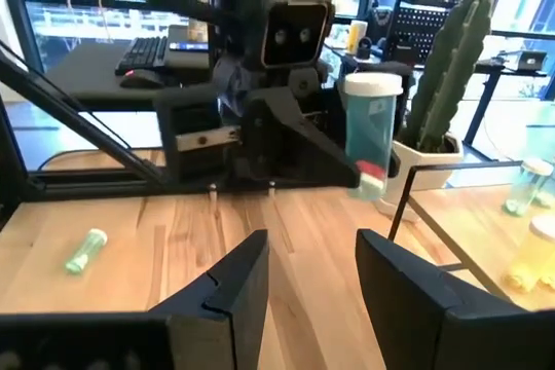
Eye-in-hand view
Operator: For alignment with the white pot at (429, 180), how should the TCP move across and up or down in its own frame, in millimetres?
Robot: right by 161 mm / down by 80 mm
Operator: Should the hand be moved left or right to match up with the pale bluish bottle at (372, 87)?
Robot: right
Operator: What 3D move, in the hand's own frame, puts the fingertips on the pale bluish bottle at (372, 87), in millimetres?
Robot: right by 29 mm / up by 44 mm / forward by 64 mm
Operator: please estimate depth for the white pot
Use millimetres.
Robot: about 400 mm
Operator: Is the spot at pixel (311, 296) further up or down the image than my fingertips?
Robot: down
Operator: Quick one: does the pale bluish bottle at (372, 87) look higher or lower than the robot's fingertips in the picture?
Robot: higher
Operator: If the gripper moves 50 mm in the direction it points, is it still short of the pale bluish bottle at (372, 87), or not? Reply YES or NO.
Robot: YES
